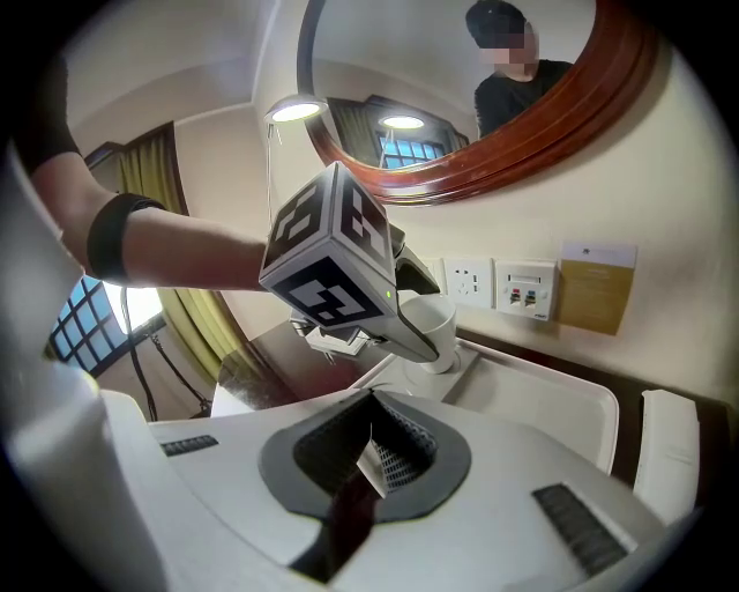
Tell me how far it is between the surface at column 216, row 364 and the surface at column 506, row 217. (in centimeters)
It comes to 165.2 cm.
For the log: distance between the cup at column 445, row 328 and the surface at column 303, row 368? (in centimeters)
I get 32.5 cm.
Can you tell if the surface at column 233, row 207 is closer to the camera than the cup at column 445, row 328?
No
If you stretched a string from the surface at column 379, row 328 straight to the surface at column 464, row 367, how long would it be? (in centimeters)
It's about 17.4 cm.
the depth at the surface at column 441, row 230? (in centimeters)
About 28.8 cm from the camera.
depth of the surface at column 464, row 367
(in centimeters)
Roughly 22.5 cm.
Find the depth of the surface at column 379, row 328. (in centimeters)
Depth: 13.5 cm.
